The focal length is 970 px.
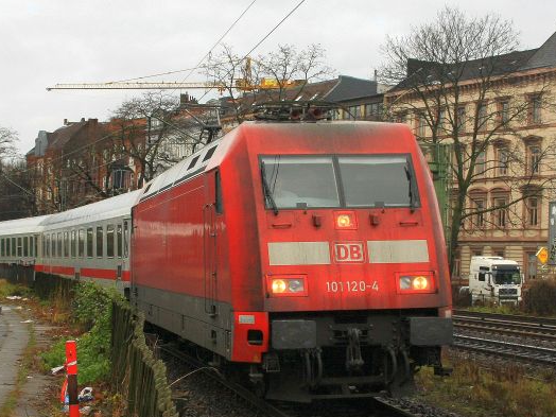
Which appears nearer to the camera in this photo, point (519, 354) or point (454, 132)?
point (519, 354)

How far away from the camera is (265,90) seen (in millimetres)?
44892

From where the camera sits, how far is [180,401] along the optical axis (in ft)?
26.4

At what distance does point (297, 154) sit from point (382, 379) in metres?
2.57

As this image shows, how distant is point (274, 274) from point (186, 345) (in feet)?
22.1

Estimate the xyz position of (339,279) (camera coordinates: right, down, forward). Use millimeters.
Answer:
(622, 727, 9910)

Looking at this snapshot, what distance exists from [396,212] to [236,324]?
2154 millimetres

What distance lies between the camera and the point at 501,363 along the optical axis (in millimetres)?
15871

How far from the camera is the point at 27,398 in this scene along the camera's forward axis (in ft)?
37.8

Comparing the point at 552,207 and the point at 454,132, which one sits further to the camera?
the point at 454,132

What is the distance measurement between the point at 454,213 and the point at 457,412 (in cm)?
3174

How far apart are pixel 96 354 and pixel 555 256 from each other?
21.2 m

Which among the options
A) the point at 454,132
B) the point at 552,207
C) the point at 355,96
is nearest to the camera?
the point at 552,207

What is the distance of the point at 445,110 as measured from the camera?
153ft

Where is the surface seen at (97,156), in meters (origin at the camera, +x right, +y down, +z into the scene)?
(-13.36, -3.85, 70.99)

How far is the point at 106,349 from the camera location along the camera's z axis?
1475 centimetres

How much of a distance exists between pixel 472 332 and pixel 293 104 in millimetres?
13789

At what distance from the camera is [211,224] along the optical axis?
1091 cm

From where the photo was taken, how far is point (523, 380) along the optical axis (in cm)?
1312

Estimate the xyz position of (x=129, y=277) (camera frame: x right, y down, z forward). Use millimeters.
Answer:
(-3197, 1489, 20746)

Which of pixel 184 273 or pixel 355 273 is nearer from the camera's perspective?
pixel 355 273

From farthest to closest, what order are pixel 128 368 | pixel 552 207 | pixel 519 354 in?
pixel 552 207 → pixel 519 354 → pixel 128 368

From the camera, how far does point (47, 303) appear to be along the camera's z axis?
2887 centimetres
